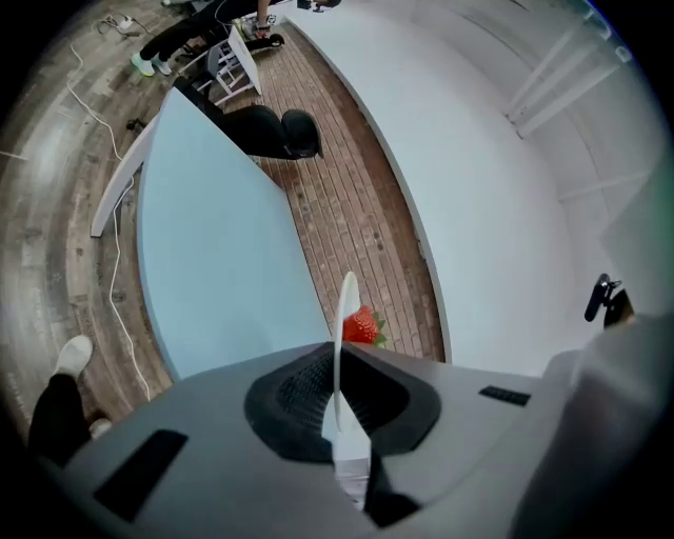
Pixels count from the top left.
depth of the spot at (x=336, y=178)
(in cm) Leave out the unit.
89.4
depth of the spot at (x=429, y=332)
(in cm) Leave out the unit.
89.8
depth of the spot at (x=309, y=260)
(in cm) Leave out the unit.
91.9
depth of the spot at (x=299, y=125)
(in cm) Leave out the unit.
51.4
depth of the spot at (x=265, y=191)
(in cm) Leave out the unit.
62.3
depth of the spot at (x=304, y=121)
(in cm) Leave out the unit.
49.7
